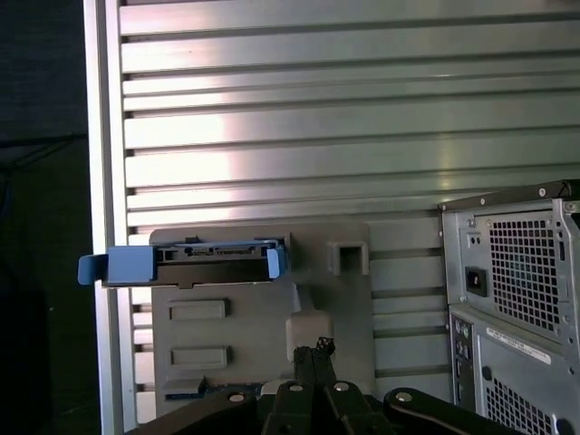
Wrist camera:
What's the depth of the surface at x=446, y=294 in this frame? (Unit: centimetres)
36.1 centimetres
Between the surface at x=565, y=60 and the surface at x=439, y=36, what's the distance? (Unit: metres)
0.135 metres
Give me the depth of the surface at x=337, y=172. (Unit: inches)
14.4 inches
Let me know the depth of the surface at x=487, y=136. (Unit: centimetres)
36.7 centimetres
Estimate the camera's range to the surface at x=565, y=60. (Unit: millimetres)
370 millimetres
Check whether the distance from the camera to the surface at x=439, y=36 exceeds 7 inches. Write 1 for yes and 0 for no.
1
